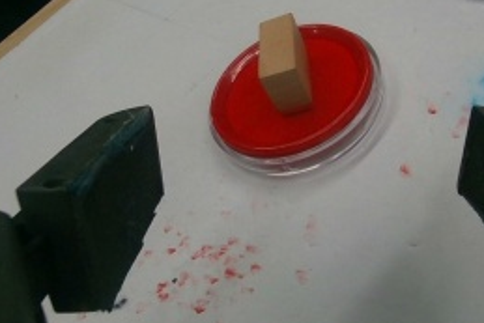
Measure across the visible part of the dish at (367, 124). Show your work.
Real size ≈ 7.7 cm
Opposite edges: (213, 134), (380, 70)
Size in pixels = √((380 - 213)² + (134 - 70)²) = 179 px
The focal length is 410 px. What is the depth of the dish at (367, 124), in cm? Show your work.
Distance = focal length × real size / size in pixels = 410 × 7.7 / 179 = 17.6 cm
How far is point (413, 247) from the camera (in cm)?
13.5
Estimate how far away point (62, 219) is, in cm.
6.8
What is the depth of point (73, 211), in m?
0.068
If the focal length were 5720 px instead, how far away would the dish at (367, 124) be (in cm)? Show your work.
Distance = focal length × real size / size in pixels = 5720 × 7.7 / 179 = 246.1 cm
